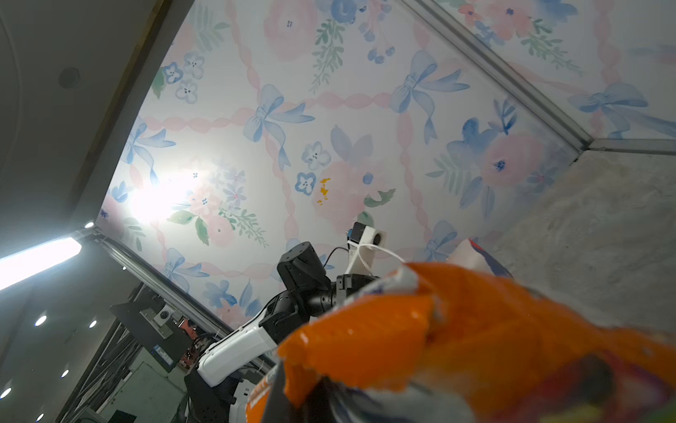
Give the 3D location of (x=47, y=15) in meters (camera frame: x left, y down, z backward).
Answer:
(1.521, -0.972, -1.232)

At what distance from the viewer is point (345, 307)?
3.16 inches

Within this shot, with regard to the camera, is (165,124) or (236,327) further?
(236,327)

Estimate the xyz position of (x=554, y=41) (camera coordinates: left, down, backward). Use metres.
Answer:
(-0.382, -0.288, -0.566)

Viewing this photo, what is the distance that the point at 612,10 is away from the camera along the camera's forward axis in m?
0.46

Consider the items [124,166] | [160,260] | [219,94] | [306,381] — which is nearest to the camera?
[306,381]

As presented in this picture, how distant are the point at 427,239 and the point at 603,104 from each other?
0.43 metres

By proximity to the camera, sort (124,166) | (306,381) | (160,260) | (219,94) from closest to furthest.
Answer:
(306,381)
(219,94)
(124,166)
(160,260)

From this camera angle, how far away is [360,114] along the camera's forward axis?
73.9 centimetres

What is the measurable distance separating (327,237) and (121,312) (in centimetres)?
61.3

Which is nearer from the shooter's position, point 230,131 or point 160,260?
point 230,131

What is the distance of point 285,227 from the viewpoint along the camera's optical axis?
792 millimetres

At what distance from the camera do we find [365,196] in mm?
784

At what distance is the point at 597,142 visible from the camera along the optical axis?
2.356 feet

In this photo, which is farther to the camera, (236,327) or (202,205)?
(236,327)

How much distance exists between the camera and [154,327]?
78.8cm

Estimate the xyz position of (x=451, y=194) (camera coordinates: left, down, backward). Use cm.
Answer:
(-29.1, -4.4, -79.7)

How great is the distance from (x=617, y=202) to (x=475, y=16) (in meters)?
0.42

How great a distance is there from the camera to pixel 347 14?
0.69 metres

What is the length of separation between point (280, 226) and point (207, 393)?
40.8cm

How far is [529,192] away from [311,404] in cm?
88.6

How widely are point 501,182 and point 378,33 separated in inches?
18.68

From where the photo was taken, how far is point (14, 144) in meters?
1.45
